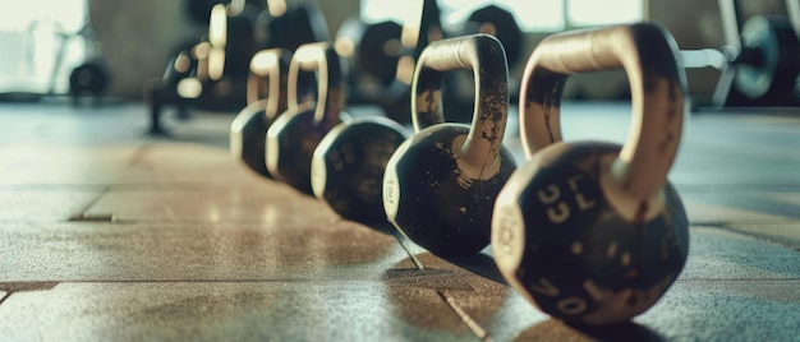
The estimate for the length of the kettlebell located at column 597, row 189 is 0.28 m.
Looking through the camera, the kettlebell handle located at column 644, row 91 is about 1.21 m away.
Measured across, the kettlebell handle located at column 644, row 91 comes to 0.17 m.
